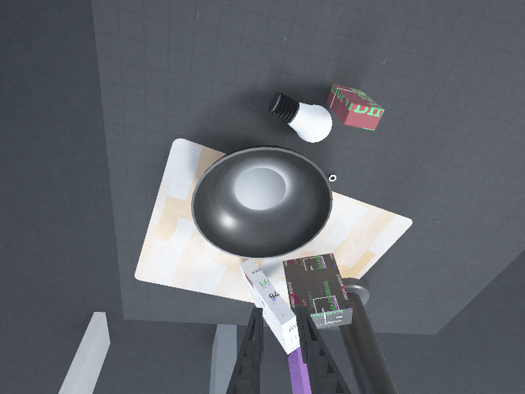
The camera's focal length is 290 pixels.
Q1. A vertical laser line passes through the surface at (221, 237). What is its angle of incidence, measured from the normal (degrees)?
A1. 64°.

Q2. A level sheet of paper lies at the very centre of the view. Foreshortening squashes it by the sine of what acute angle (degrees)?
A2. 54°.

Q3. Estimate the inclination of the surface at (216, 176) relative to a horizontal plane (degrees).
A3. 41°.

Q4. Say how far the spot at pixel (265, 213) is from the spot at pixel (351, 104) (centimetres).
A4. 20.5cm.

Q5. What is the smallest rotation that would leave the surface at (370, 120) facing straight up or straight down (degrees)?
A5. 0°.

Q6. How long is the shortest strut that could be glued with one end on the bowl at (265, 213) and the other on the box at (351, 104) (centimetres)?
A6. 5.3cm.

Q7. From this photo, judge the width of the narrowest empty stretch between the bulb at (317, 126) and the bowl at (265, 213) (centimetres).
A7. 1.6cm.

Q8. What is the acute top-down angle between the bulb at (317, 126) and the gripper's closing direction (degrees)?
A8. 29°.

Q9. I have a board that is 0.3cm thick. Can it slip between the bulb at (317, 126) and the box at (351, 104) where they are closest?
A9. Yes.

